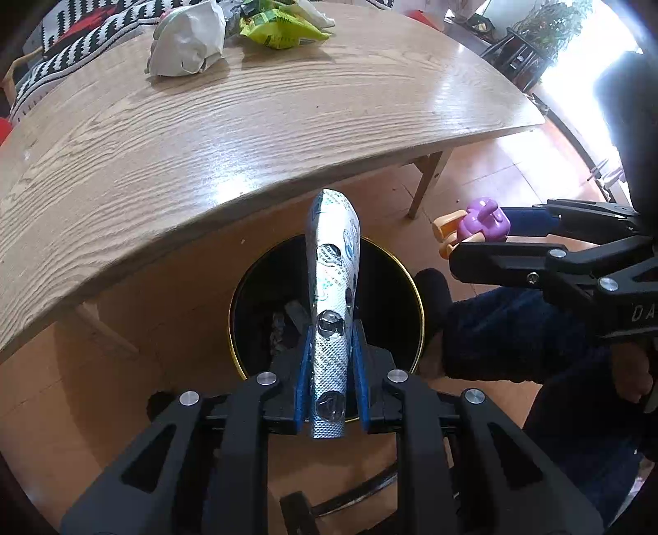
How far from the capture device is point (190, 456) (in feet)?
0.14

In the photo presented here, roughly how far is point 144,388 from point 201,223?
0.54 m

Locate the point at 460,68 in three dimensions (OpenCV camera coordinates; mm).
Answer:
(214, -325, 273)

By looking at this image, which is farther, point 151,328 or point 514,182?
point 514,182

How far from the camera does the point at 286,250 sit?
1.078 ft

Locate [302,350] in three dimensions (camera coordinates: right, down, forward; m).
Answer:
(-0.010, 0.031, 0.092)

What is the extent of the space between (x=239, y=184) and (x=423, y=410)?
12.7 cm

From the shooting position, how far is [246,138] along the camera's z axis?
0.438ft

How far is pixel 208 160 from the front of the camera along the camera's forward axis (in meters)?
0.12

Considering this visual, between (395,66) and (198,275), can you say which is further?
(198,275)

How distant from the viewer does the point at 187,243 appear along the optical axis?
0.12 meters

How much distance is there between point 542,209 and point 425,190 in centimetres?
45.2

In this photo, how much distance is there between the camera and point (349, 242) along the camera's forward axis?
11.4cm

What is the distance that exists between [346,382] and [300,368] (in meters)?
0.02

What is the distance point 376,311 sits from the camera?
1.370 ft

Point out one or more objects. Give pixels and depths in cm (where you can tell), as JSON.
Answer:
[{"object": "silver blister pack", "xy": [332, 288], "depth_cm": 9.9}, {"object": "crumpled white paper ball", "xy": [185, 41]}, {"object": "toy", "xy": [479, 224], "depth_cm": 10.4}, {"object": "wooden table", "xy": [246, 136], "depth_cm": 13.4}, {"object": "green wrapper", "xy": [279, 29]}]

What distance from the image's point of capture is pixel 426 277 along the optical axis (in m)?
0.56

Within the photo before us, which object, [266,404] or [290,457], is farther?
[290,457]
